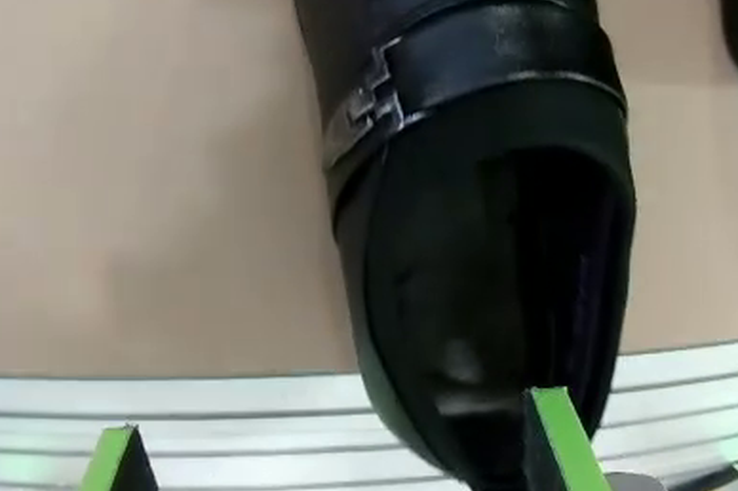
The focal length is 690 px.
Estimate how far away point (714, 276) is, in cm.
27.5
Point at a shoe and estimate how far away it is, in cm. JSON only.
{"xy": [470, 98], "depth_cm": 15.0}
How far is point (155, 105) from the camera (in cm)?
23.1
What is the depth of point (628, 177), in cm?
15.7
